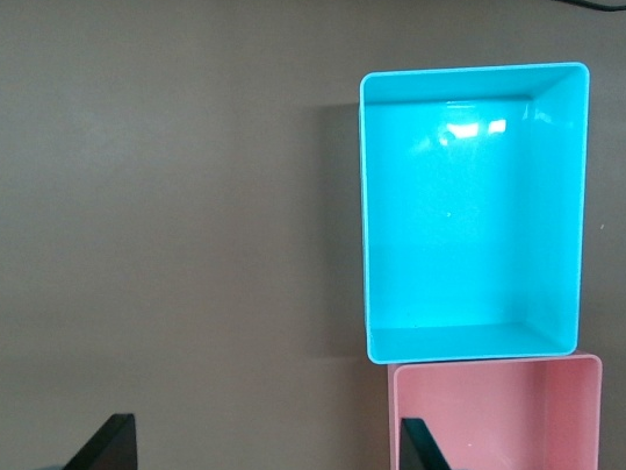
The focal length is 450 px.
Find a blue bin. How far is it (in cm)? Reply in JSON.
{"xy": [473, 151], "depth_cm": 57.8}
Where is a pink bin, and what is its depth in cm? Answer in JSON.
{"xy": [516, 421], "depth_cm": 62.9}
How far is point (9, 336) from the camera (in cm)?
62.2
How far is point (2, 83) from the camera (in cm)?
57.3
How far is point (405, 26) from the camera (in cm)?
55.6
